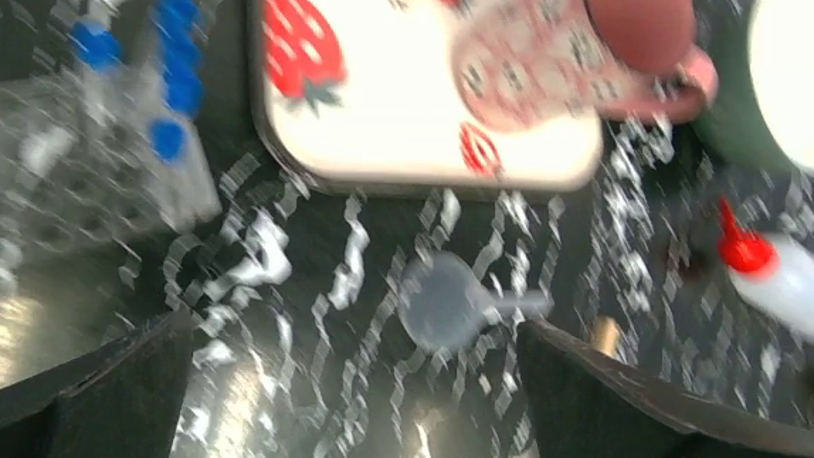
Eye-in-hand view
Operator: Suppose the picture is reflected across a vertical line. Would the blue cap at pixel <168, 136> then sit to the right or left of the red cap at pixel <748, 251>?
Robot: right
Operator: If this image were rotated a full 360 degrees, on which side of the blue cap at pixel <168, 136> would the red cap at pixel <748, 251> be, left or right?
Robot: right
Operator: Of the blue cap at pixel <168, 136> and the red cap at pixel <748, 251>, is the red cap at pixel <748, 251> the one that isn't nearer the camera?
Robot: yes
